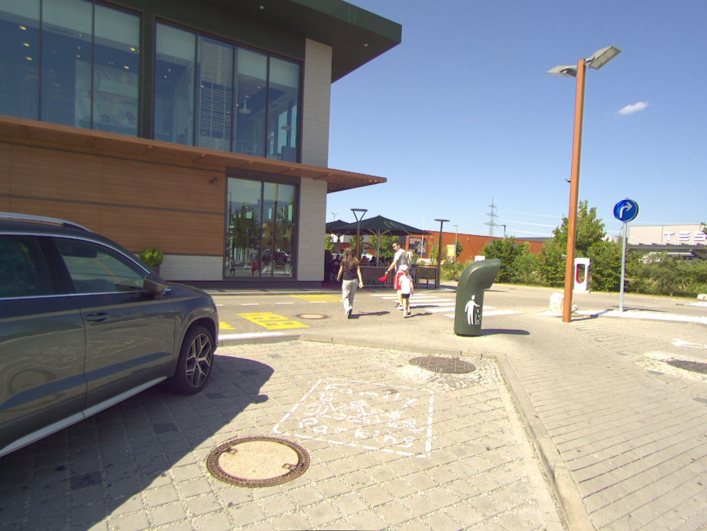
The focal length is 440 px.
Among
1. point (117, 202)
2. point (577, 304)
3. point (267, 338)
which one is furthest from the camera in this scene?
point (577, 304)

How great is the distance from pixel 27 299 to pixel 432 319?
764 cm

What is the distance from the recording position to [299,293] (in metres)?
14.0

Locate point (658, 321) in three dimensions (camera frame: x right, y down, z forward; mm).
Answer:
(7509, 1315, 11091)

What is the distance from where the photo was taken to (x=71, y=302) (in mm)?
2906

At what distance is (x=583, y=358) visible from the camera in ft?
21.4

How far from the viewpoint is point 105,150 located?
12.2 metres

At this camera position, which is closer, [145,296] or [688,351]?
[145,296]

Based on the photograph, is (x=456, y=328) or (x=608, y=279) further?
(x=608, y=279)

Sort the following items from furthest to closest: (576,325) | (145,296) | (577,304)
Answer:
1. (577,304)
2. (576,325)
3. (145,296)

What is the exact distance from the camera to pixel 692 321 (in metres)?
11.1

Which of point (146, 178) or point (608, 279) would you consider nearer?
point (146, 178)

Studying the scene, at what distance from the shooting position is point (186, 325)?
4286 mm

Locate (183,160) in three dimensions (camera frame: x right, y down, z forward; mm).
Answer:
(-5341, -3157, 13426)

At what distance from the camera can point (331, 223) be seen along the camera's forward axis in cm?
2101

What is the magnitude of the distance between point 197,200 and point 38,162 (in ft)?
14.0

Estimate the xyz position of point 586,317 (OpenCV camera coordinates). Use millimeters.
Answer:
(5673, 1225, 10899)

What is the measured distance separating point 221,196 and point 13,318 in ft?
40.2

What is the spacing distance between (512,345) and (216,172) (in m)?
10.7

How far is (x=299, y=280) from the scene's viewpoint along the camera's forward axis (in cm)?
1602

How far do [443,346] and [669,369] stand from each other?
3022 mm

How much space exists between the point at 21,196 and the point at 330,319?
351 inches

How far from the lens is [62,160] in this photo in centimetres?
1155
